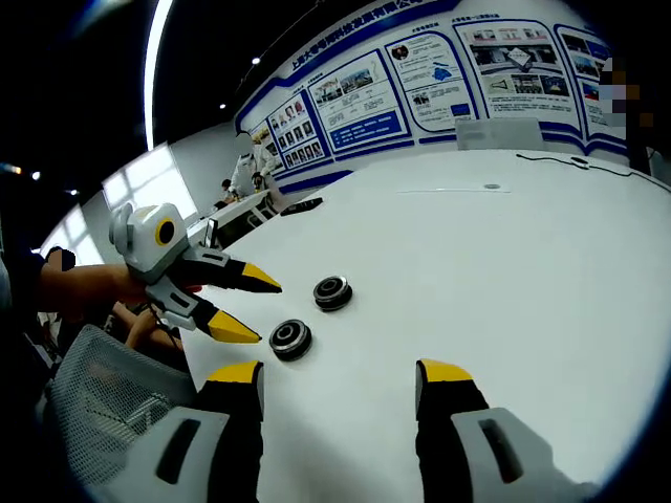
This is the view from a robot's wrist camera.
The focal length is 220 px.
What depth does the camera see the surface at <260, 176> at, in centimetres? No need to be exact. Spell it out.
two hundred fifteen centimetres
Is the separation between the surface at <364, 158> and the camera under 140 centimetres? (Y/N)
N
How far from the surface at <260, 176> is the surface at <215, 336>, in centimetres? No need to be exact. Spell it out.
two hundred thirty-two centimetres
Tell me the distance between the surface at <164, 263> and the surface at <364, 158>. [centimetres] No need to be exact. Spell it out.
two hundred seventy centimetres
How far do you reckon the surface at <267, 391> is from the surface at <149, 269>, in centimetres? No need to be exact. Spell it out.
sixteen centimetres
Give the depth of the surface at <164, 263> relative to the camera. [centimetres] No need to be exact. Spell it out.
seventeen centimetres
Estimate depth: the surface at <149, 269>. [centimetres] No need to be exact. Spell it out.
fifteen centimetres
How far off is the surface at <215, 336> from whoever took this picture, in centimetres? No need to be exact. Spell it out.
seventeen centimetres
